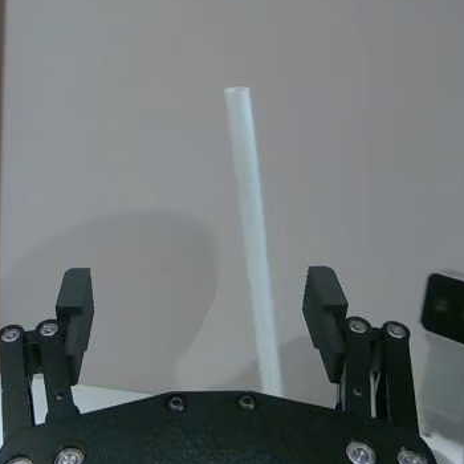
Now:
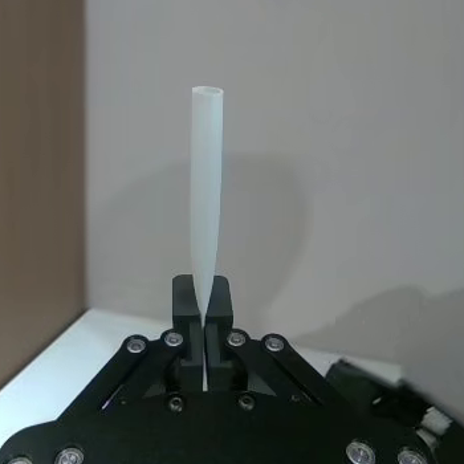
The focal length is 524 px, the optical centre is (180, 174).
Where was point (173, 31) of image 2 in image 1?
[226, 50]
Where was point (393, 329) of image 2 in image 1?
hidden
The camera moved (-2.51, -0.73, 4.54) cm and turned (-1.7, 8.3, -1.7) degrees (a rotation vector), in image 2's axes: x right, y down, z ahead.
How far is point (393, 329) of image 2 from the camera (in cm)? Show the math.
In image 1: hidden, so can't triangulate
Estimated depth ~ 68.1 cm
